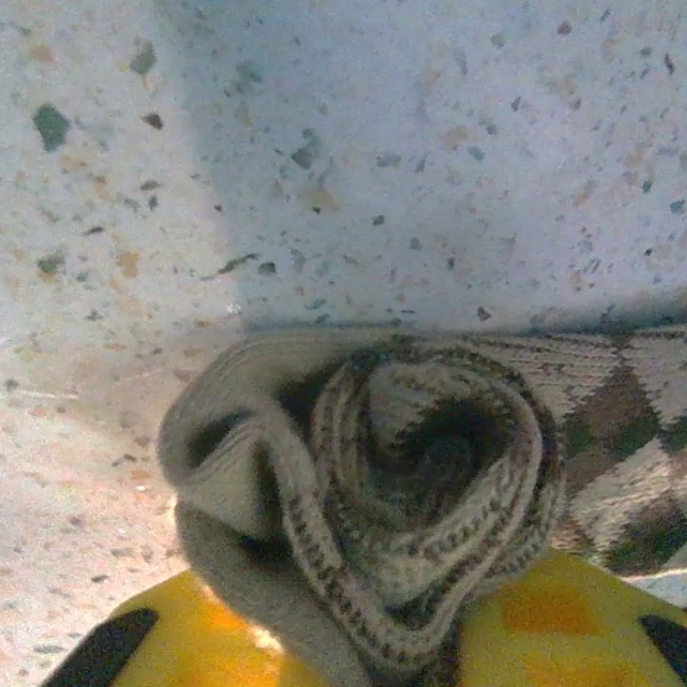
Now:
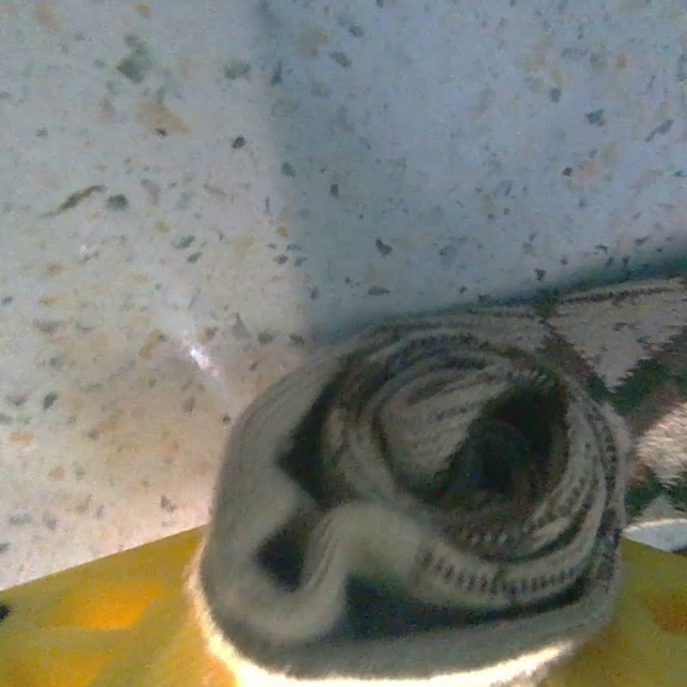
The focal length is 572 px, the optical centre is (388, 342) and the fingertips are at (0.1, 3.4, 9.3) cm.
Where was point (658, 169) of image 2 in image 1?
out of view
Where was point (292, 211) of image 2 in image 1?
[412, 280]
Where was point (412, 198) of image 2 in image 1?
[514, 272]
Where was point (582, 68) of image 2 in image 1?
[672, 164]
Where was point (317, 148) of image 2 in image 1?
[443, 227]
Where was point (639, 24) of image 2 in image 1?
out of view
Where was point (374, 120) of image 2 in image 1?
[494, 204]
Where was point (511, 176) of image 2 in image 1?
[601, 255]
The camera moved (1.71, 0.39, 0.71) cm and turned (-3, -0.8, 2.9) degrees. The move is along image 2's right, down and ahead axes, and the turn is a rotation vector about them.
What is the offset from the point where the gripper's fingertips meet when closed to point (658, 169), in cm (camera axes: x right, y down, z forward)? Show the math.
Same point in image 1: out of view, so can't triangulate
Depth ≈ 9.6 cm
Right of the camera = (x - centre x) * depth / focal length = (658 - 388) * 9.6 / 572 = 4.5 cm
Down from the camera = (y - centre y) * depth / focal length = (169 - 342) * 9.6 / 572 = -2.9 cm
From the fingertips = (right, down, depth) - fingertips = (4.5, -2.9, 9.6) - (0.1, 3.4, 9.3) = (4.4, -6.3, 0.3) cm
Between the fingers? no
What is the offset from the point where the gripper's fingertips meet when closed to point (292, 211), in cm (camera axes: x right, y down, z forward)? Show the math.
Same point in image 1: (412, 280)
Lens distortion: small
Without the rotation = (412, 280) rotated by (3, 0.8, -2.9) degrees = (416, 248)
Shift in x = 416 - 292 = 124 px
Pixels from centre = 416 - 388 = 28 px
Depth = (focal length * move right - pixels from centre * move ahead) / shift = (572 * 1.71 - 28 * 0.71) / 124 = (978.12 - 19.88) / 124 = 958.24 / 124 = 7.7 cm
Right of the camera = (x - centre x) * depth / focal length = (292 - 388) * 7.7 / 572 = -1.3 cm
Down from the camera = (y - centre y) * depth / focal length = (211 - 342) * 7.7 / 572 = -1.8 cm
From the fingertips = (right, down, depth) - fingertips = (-1.3, -1.8, 7.7) - (0.1, 3.4, 9.3) = (-1.4, -5.2, -1.6) cm
Between the fingers? no
